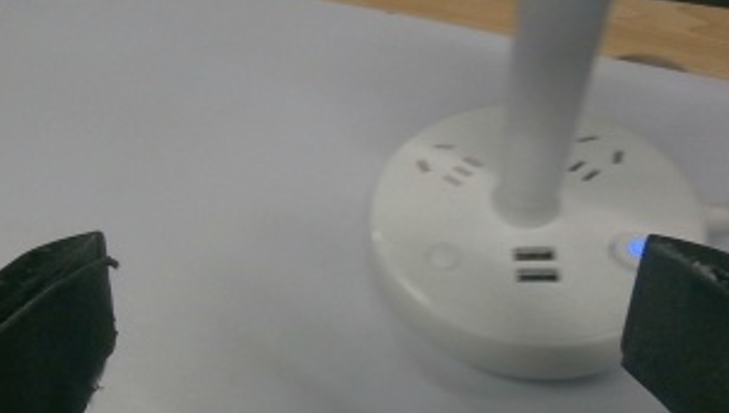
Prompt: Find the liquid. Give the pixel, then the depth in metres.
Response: liquid not visible

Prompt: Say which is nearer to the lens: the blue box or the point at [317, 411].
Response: blue box not found

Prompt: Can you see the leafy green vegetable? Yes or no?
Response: no

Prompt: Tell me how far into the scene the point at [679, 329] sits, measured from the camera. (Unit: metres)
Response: 0.080 m

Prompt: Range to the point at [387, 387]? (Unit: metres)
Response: 0.191 m

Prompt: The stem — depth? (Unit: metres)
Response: 0.150 m

